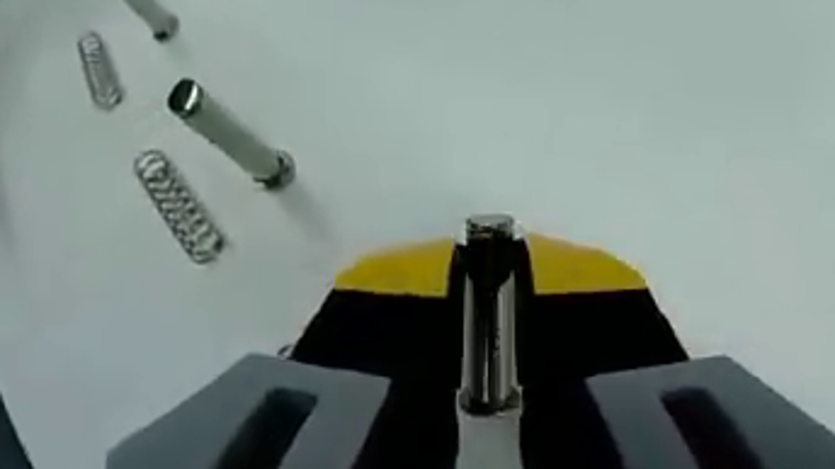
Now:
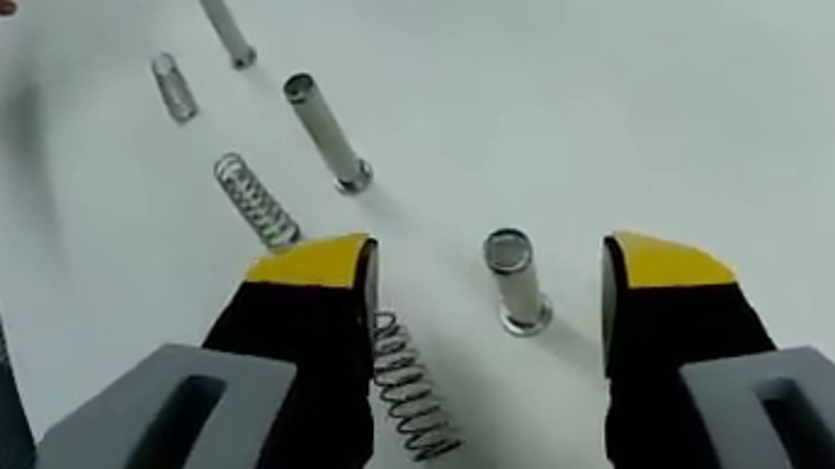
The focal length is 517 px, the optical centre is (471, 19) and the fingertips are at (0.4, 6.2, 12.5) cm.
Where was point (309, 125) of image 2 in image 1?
[204, 131]
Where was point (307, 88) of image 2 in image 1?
[195, 96]
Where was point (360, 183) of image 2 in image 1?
[283, 177]
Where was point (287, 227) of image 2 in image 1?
[209, 233]
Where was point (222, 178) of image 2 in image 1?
[143, 176]
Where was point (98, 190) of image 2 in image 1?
[38, 192]
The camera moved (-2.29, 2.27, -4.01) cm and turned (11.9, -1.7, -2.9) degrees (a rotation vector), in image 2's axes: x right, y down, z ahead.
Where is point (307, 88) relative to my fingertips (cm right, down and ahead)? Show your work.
Match in image 1: (195, 96)
Lens distortion: too large to triangulate
Depth ≈ 16.3 cm
Right of the camera ≈ -5.4 cm
Down from the camera ≈ 2.3 cm
Offset = (right, down, depth) − fingertips = (-5.4, 2.3, 16.3) − (0.4, 6.2, 12.5) = (-5.8, -3.9, 3.8) cm
Would the fingertips close on that exact spot? no
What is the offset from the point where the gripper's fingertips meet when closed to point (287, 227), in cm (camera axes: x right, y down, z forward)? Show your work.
Match in image 1: (209, 233)
Lens distortion: too large to triangulate
Depth ≈ 18.1 cm
Right of the camera ≈ -7.2 cm
Down from the camera ≈ 8.1 cm
Offset = (right, down, depth) − fingertips = (-7.2, 8.1, 18.1) − (0.4, 6.2, 12.5) = (-7.6, 1.9, 5.6) cm
Would the fingertips close on that exact spot? no
